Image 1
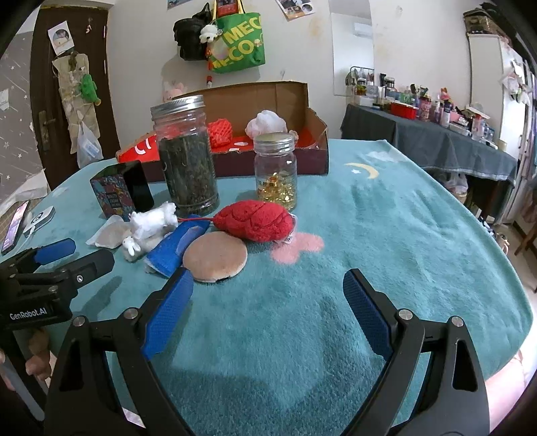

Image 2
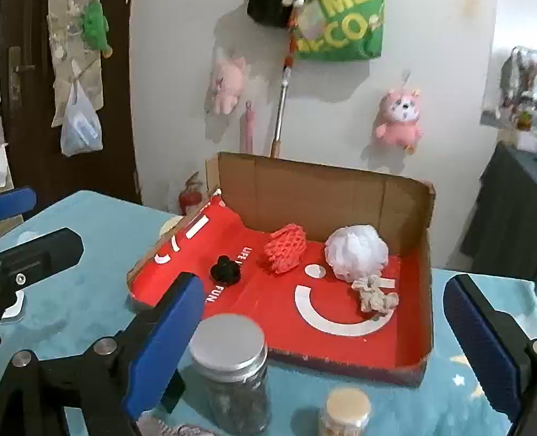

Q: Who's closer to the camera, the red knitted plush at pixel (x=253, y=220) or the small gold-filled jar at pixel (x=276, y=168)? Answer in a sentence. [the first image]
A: That's the red knitted plush.
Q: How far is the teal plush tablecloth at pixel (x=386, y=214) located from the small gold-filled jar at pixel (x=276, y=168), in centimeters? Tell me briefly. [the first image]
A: Looks like 13.1 centimeters.
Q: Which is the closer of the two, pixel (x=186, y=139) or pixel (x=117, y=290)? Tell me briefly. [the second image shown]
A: Going with pixel (x=117, y=290).
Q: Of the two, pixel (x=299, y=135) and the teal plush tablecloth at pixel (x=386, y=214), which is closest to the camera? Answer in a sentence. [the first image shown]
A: The teal plush tablecloth at pixel (x=386, y=214) is closer.
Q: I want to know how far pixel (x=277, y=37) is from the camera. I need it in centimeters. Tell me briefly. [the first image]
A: Somewhere near 95.4 centimeters.
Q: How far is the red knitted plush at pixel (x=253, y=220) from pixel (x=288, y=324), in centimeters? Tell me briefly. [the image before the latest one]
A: 8.3 centimeters
